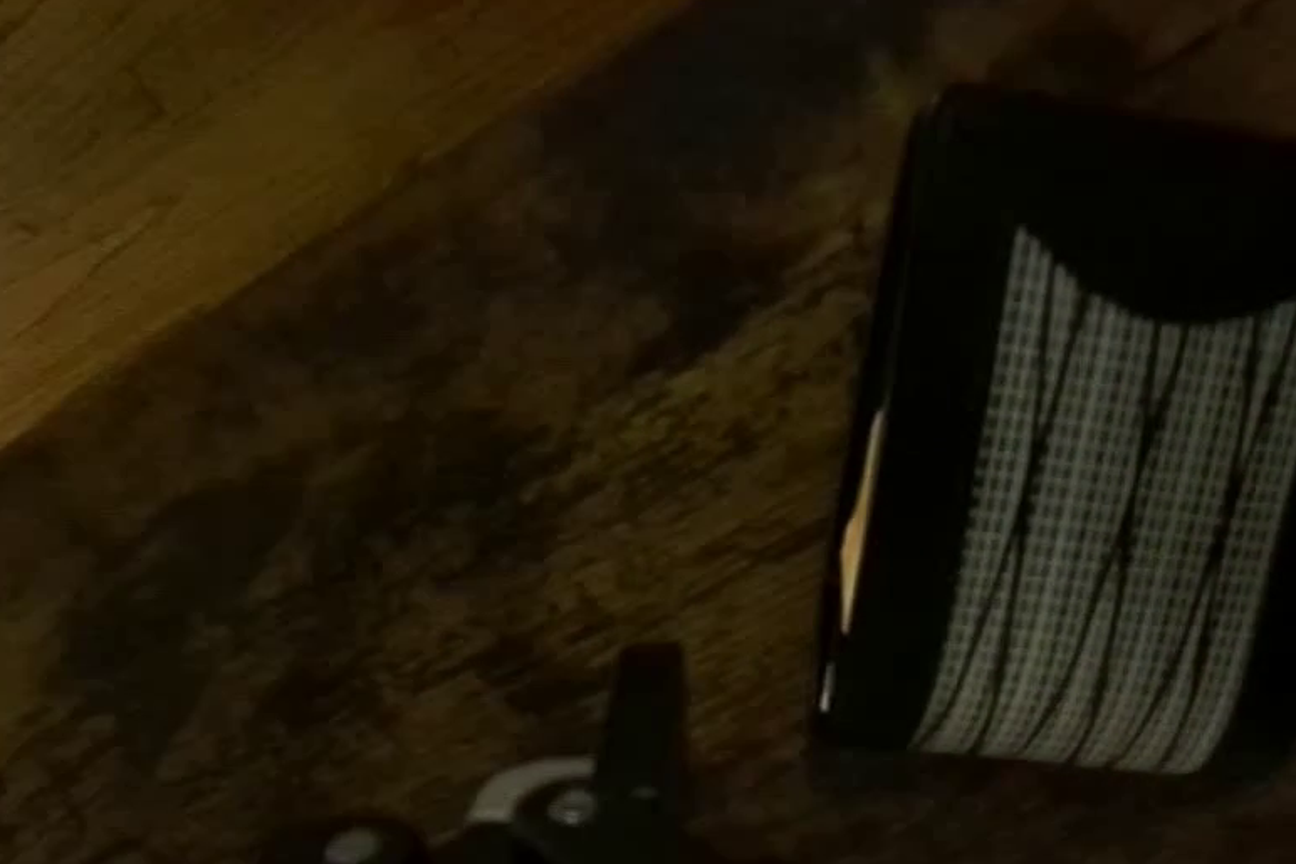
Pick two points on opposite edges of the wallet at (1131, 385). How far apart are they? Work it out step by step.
Physical span ≈ 11.2 cm
Edges: (1062, 766), (1180, 120)
Span in the image = sqrt((1180 - 1062)^2 + (766 - 120)^2) = 657 px
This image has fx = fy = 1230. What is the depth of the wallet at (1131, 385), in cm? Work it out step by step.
Distance from the camera = focal length * physical span / span in the image = 1230 * 11.2 / 657 = 21.0 cm
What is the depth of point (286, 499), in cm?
22.5
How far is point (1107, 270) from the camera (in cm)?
19.1
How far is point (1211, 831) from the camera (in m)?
0.260
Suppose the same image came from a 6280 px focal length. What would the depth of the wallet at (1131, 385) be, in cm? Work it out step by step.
Distance from the camera = focal length * physical span / span in the image = 6280 * 11.2 / 657 = 107.1 cm
